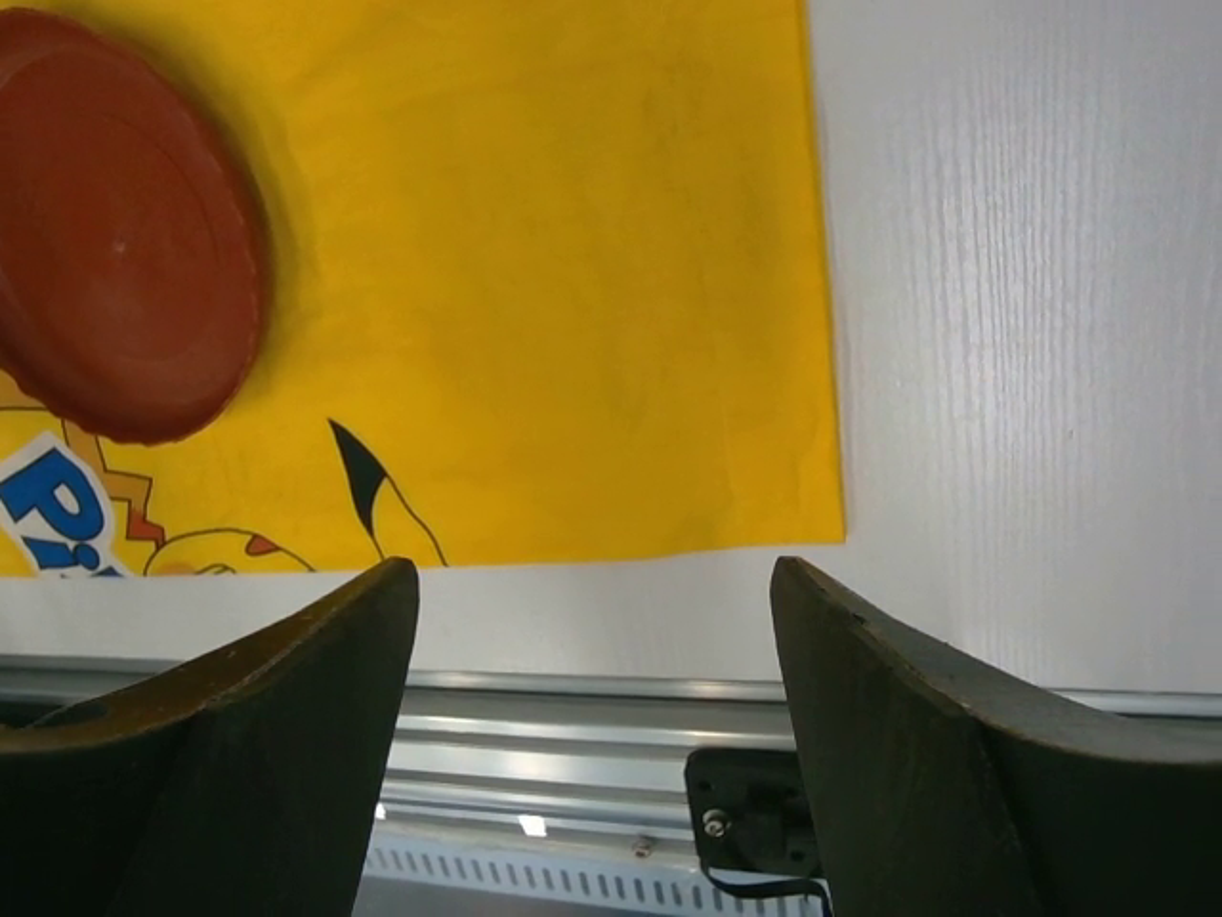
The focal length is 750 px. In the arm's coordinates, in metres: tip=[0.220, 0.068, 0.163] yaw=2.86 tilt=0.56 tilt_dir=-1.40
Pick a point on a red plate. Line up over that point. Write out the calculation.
Red plate: at (115, 211)
Going straight down, the gripper lands at: (701, 378)
Offset right in the image ~ -0.255 m
Offset up in the image ~ 0.054 m
Image right, in the arm's axes = (cos(yaw), sin(yaw)) = (cos(2.86), sin(2.86)) = (-0.961, 0.278)
Image up, in the arm's axes = (-sin(yaw), cos(yaw)) = (-0.278, -0.961)
Move = offset right * image right + offset up * image up = -0.255 * (-0.961, 0.278) + 0.054 * (-0.278, -0.961) = (0.230, -0.123) m
Target = tip + move = (0.220, 0.068) + (0.230, -0.123) = (0.450, -0.055) m
Distance to move = sqrt(0.230**2 + (-0.123)**2) = 0.261 m
Lined up before the move (within 0.02 m)? 0.261 >= 0.02, so no
